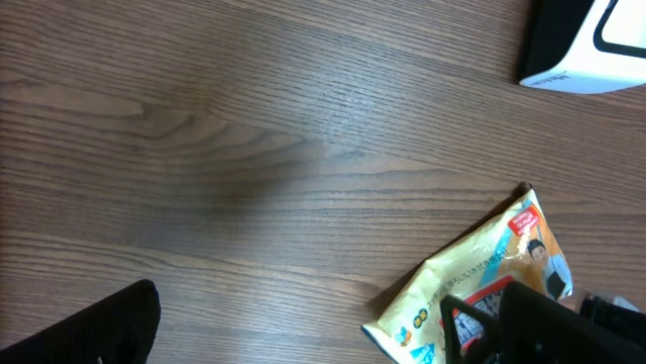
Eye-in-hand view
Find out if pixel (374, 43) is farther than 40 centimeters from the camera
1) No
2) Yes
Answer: 1) No
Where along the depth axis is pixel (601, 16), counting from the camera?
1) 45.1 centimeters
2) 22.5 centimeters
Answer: 2) 22.5 centimeters
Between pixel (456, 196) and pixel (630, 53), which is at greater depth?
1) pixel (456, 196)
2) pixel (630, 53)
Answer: 1) pixel (456, 196)
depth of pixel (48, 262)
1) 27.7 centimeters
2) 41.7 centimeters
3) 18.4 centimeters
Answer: 1) 27.7 centimeters
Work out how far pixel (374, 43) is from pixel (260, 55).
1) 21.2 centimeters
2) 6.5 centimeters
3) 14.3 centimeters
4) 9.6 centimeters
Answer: 4) 9.6 centimeters
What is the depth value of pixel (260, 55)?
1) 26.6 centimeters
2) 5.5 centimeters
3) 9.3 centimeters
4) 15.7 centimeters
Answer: 1) 26.6 centimeters
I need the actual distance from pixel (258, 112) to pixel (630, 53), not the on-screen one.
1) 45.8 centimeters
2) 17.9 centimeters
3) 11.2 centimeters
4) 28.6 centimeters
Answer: 4) 28.6 centimeters
